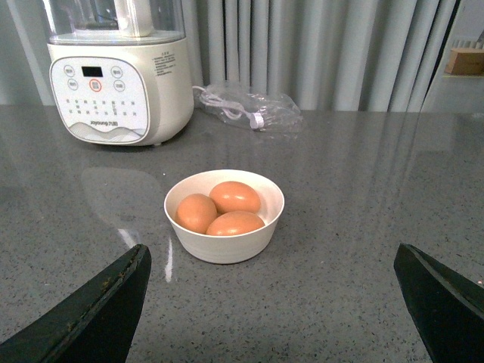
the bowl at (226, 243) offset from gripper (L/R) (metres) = left by 0.022
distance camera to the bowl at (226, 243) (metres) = 0.261
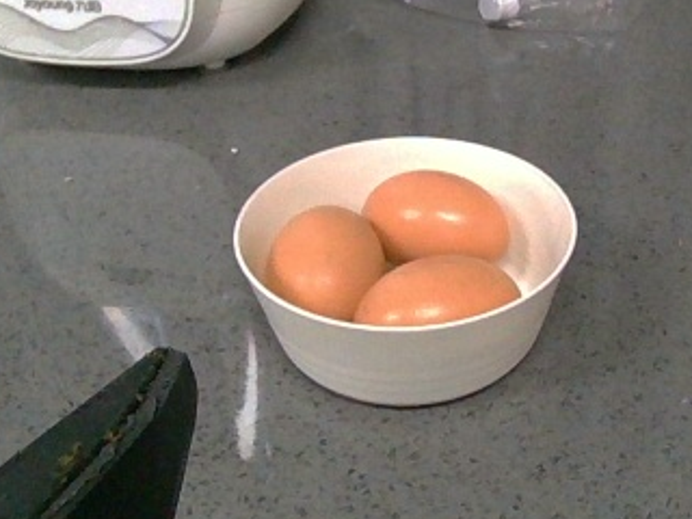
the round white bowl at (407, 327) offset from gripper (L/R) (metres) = left by 0.023
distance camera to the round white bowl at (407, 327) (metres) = 0.255
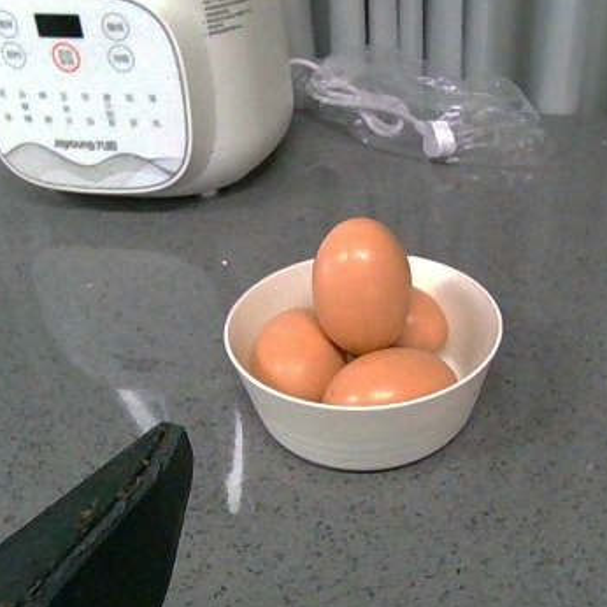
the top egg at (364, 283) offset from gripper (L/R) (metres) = left by 0.025
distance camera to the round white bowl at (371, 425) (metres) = 0.263
